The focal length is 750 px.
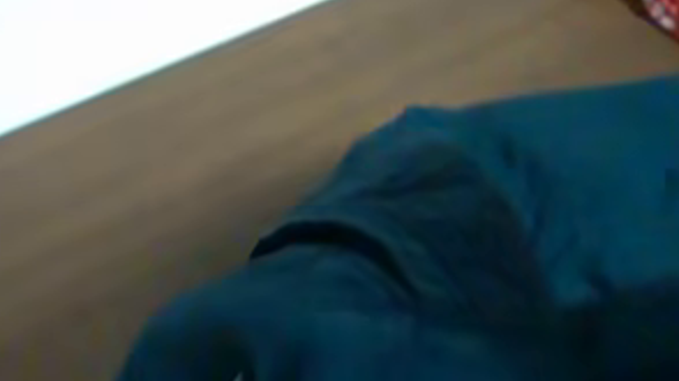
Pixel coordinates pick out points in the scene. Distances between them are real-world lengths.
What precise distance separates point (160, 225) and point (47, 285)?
7.5 centimetres

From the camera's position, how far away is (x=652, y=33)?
23.33 inches

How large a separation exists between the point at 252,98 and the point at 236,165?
0.06m

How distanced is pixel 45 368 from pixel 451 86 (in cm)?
32.8

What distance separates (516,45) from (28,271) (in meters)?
0.38

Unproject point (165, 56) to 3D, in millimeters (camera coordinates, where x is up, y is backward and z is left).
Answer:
(98, -537, 128)

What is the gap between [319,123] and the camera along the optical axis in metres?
0.52

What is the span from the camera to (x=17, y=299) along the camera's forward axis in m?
0.43

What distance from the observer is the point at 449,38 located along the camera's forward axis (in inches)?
22.77

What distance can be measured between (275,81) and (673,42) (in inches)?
12.17

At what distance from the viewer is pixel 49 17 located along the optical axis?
0.46 metres

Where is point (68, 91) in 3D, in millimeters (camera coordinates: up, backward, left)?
(69, -507, 189)

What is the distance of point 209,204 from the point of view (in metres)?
0.47

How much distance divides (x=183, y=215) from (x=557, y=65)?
0.977 feet

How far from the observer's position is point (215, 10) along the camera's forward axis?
536mm

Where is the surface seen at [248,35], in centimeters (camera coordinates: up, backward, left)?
(11.9, -56.8, 7.1)

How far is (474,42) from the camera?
0.58 metres

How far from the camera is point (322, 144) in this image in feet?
1.67
